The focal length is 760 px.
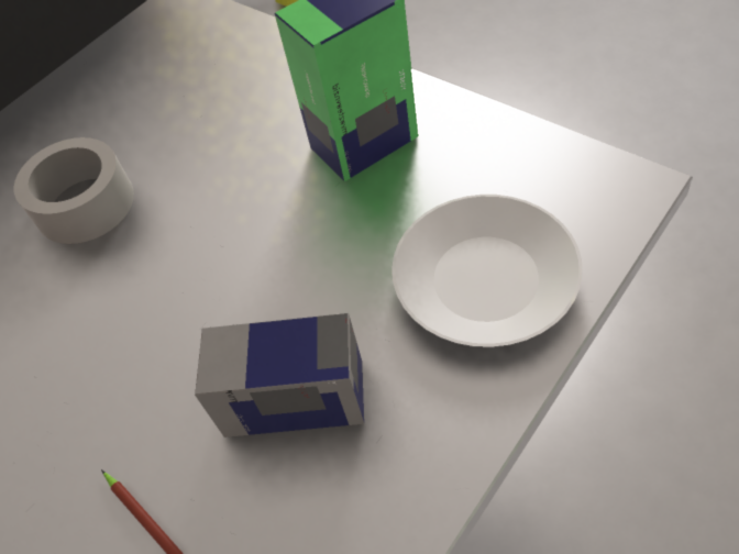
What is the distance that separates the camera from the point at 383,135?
782 mm

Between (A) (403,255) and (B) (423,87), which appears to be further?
(B) (423,87)

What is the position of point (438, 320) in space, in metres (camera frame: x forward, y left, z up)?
(0.662, -0.060, -0.038)

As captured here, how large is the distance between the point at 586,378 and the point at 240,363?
958mm

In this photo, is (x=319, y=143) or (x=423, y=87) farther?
(x=423, y=87)

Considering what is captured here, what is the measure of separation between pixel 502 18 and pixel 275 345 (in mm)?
1690

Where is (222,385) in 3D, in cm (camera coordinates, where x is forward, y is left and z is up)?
(57.7, 11.1, -8.2)

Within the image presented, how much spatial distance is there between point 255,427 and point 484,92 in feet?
4.698

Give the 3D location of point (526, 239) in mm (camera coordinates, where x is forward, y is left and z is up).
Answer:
(709, -148, 36)

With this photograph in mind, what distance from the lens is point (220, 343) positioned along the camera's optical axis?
60.0 centimetres

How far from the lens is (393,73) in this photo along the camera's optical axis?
2.402 feet

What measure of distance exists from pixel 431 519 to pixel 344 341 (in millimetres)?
151

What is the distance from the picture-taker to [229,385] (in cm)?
57.7

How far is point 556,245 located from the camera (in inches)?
27.16

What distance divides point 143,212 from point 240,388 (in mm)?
310

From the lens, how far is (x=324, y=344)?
0.586m

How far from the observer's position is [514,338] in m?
0.634

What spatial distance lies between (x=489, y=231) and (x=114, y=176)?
0.382 metres

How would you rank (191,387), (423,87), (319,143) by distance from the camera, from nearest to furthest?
(191,387)
(319,143)
(423,87)

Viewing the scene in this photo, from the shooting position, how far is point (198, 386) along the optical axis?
580mm

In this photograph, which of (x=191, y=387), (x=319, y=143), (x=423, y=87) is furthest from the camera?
(x=423, y=87)

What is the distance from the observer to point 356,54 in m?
0.689
